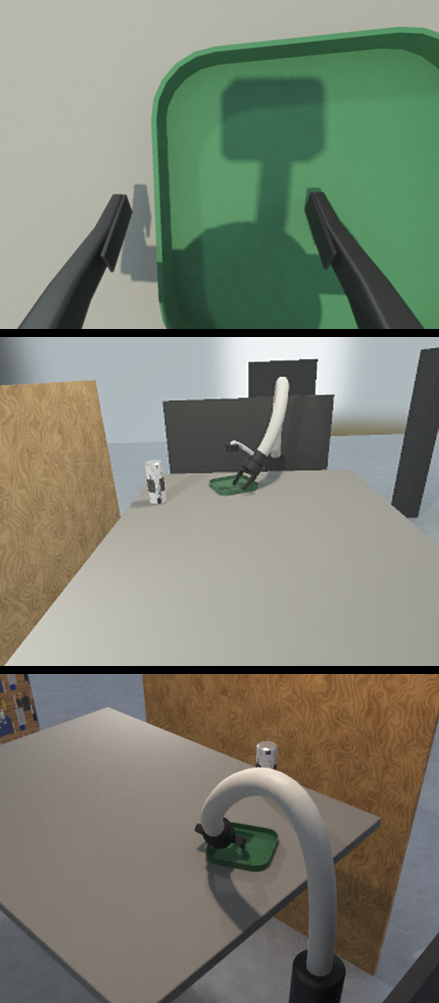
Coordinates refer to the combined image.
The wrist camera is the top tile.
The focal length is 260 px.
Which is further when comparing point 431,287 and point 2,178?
point 2,178

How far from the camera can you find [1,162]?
14.9 centimetres

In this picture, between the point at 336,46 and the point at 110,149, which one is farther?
the point at 110,149

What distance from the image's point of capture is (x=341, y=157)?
126mm

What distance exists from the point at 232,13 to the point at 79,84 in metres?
0.094

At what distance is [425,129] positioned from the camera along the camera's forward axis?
0.402 ft

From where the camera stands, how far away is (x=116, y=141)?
0.142 m

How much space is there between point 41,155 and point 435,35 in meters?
0.204

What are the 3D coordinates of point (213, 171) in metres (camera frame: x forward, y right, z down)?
(0.133, -0.003, 0.004)

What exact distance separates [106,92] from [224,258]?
0.111 metres

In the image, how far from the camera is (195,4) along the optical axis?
0.141 meters

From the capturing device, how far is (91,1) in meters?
0.147

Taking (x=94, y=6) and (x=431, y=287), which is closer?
(x=431, y=287)

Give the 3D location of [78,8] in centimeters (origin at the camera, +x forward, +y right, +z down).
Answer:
(14.8, -8.1, -9.0)

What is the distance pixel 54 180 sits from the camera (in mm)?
145

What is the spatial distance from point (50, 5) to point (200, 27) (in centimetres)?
9.1

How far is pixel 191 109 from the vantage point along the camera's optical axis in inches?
5.33
